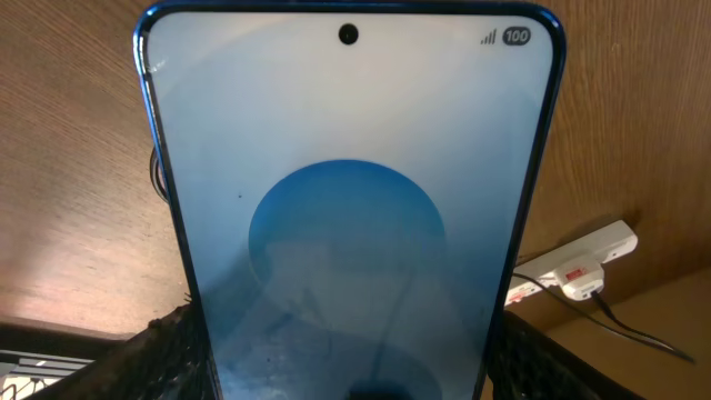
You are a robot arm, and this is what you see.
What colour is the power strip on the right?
The power strip is white.
Distance of point x=566, y=292 from the lens in metres?
Approx. 0.45m
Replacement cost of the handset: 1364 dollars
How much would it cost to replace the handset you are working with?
1364 dollars
Distance of the phone located at x=350, y=223 from the lens in metres?
Approx. 0.08m
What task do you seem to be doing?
Holding or moving a phone
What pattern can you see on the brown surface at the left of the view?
It has a streaky wood-grain pattern.
is the camera less than 0.04m away from point x=144, y=56
No
For the log: distance between the phone located at x=350, y=223 and point x=494, y=70 in metres?
Approx. 0.04m
